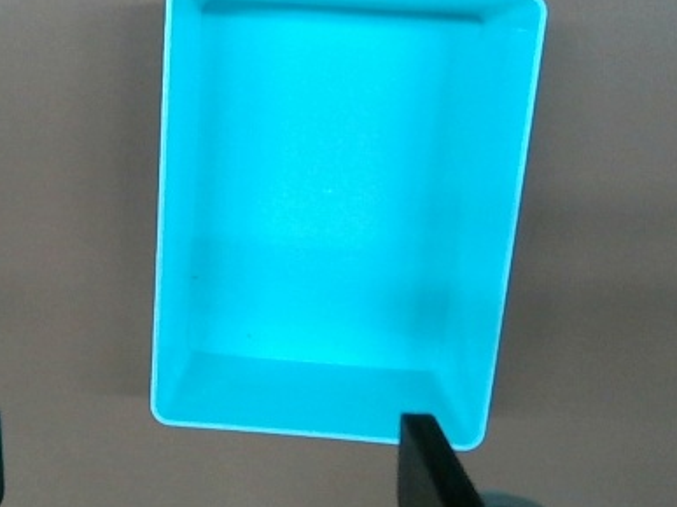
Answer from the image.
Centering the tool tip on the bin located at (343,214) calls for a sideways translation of 9 centimetres right.
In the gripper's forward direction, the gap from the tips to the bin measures 39 centimetres.
